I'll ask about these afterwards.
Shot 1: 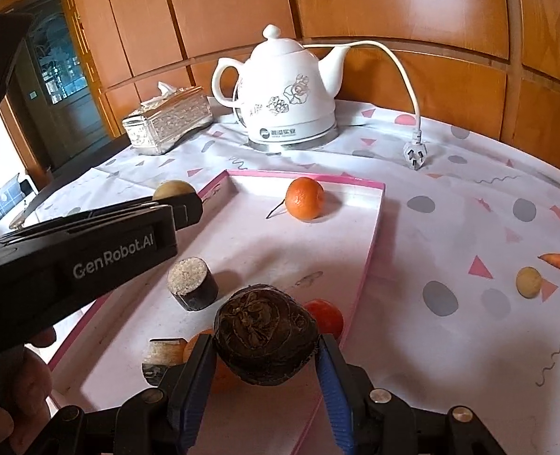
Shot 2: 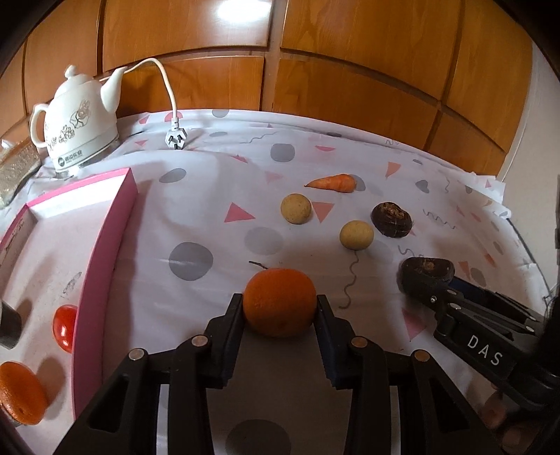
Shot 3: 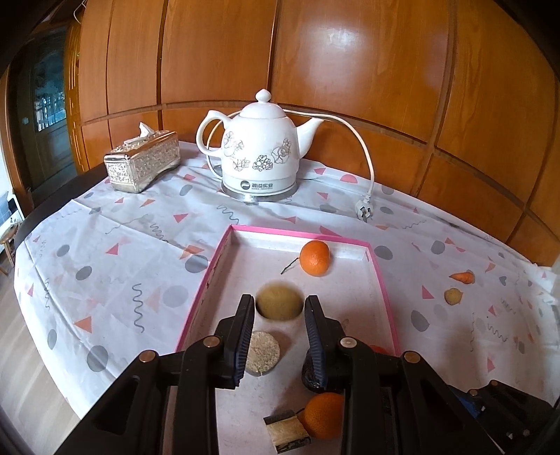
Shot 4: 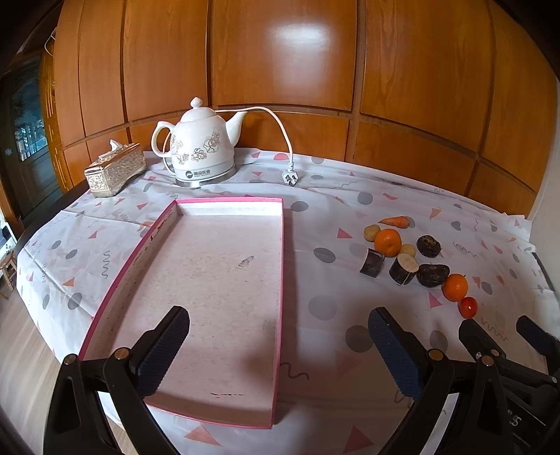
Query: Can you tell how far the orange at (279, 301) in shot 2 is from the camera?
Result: Roughly 9.8 centimeters from the viewpoint.
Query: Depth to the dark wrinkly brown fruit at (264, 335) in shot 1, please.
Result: Looks like 10.4 centimeters.
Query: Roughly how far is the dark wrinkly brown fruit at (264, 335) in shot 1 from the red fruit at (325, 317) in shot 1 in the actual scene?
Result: It comes to 7.0 centimeters.
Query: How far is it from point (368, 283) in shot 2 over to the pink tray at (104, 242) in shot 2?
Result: Around 18.9 centimeters, point to point.
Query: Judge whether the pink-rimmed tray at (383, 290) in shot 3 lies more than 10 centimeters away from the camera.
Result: Yes
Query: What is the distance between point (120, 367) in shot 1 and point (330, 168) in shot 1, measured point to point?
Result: Looks like 31.0 centimeters.
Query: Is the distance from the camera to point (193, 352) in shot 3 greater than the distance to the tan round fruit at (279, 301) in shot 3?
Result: No
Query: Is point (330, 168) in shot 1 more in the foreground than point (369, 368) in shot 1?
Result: No
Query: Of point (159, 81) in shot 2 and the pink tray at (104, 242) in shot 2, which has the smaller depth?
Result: That would be the pink tray at (104, 242) in shot 2.
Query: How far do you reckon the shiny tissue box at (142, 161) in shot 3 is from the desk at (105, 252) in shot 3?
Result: I'd say 22.1 centimeters.
